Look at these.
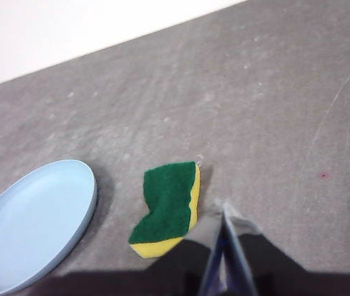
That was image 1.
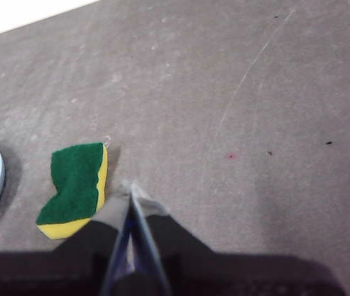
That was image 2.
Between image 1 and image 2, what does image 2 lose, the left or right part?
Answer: Left
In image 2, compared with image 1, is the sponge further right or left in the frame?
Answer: Left
